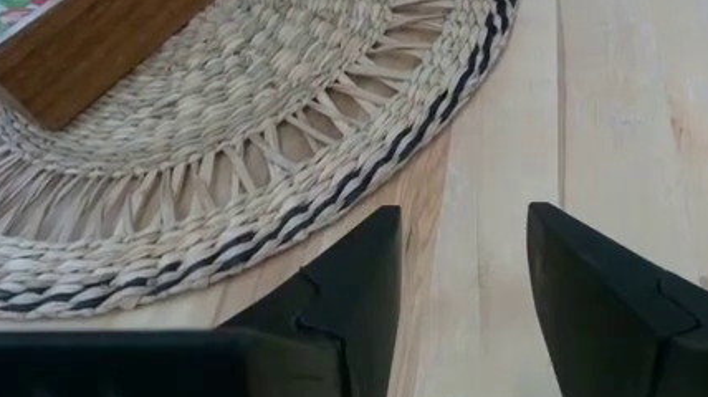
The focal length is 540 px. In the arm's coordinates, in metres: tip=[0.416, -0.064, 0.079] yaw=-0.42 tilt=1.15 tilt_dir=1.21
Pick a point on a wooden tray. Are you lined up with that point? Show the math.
Wooden tray: at (111, 19)
Going straight down, the gripper lands at: (489, 377)
Gap right in the picture ≈ -0.171 m
Gap up in the picture ≈ 0.170 m
Picture right, in the arm's axes = (cos(yaw), sin(yaw)) = (cos(-0.42), sin(-0.42)) = (0.913, -0.408)
Picture up, in the arm's axes = (-sin(yaw), cos(yaw)) = (0.408, 0.913)
Move = gap right * picture right + gap up * picture up = -0.171 * (0.913, -0.408) + 0.170 * (0.408, 0.913) = (-0.087, 0.225) m
New position = tip + move = (0.416, -0.064) + (-0.087, 0.225) = (0.329, 0.161) m
Distance to move = sqrt((-0.087)^2 + 0.225^2) = 0.241 m
Lined up (within 0.02 m)? 0.241 >= 0.02, so no
